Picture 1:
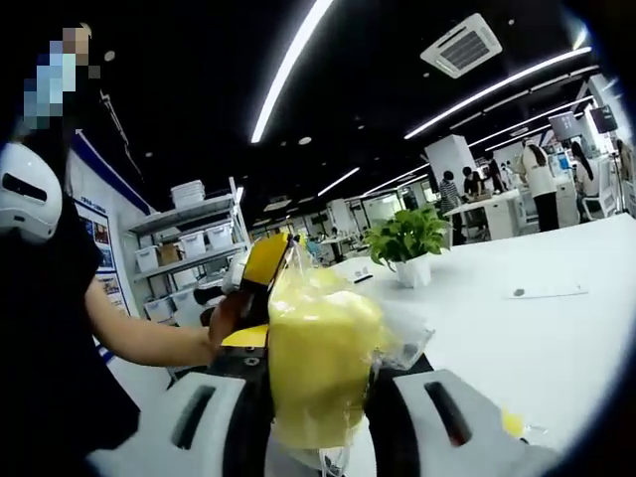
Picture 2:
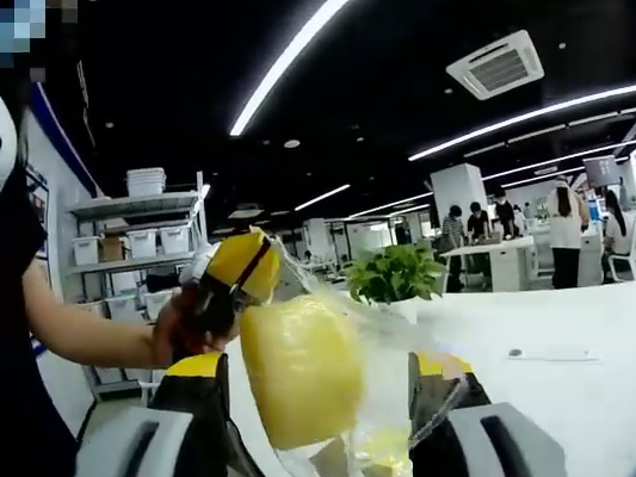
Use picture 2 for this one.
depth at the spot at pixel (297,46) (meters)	1.44
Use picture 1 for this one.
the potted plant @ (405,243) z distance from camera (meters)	0.70
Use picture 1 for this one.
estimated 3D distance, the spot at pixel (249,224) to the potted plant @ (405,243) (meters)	5.44
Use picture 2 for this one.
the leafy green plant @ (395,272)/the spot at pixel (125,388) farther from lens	spot at pixel (125,388)
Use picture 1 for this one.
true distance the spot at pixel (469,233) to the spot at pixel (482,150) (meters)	3.18
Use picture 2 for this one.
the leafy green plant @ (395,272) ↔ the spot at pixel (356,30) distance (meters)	1.92
